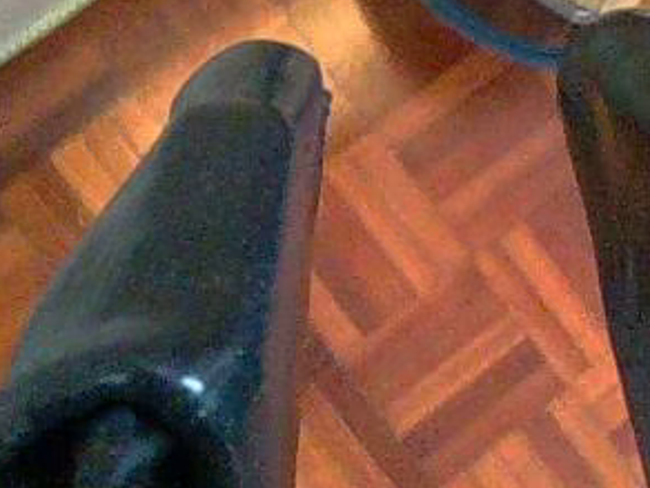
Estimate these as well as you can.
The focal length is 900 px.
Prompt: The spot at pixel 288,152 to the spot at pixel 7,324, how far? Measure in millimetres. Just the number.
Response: 621

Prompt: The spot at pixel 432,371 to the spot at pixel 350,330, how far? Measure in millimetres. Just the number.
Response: 68

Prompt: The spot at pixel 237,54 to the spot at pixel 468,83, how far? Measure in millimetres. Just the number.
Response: 577

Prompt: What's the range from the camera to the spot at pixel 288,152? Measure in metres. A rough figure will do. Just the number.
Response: 0.07

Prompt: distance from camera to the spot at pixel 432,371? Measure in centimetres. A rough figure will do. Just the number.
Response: 68

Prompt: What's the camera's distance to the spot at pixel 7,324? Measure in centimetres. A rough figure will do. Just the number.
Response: 66

